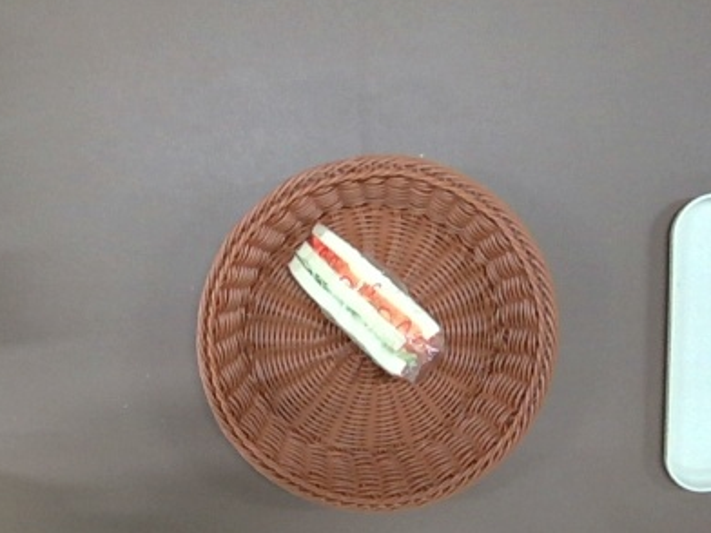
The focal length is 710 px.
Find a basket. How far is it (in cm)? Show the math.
Location: (314, 439)
Edges: (198, 332), (557, 332)
Span in the image = 557 − 198 = 359 px
Physical span ≈ 28.9 cm
Distance = focal length × physical span / span in the image = 710 × 28.9 / 359 = 57.2 cm
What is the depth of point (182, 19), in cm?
58.7
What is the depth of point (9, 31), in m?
0.592
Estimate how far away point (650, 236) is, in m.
0.607
